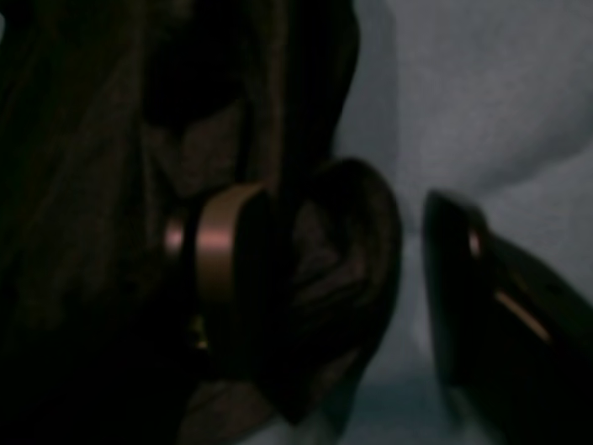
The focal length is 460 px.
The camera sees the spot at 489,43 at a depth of 4.2 inches.
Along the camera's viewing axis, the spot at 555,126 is 3.8 inches out.
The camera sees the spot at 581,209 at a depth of 3.6 inches.
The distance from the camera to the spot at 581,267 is 3.6 inches.
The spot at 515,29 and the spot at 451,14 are 0.7 inches apart.
